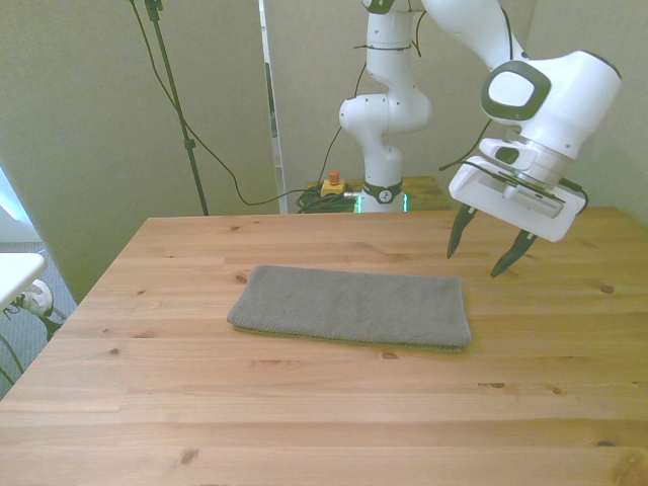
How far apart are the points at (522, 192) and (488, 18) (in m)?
0.32
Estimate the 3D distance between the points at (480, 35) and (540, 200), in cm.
32.6
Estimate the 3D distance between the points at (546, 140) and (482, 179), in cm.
10.0
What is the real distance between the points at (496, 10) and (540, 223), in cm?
37.7
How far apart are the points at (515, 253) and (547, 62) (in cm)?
29.3
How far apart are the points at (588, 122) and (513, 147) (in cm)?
9.6
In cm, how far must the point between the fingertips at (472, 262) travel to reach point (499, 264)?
4.4
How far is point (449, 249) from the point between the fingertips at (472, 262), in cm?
4.9
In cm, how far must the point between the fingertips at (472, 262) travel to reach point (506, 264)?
5.5
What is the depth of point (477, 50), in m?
0.74
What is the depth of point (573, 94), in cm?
54.2
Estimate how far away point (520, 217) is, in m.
0.63
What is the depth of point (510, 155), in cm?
58.5
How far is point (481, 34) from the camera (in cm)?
71.3
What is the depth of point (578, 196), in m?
0.62
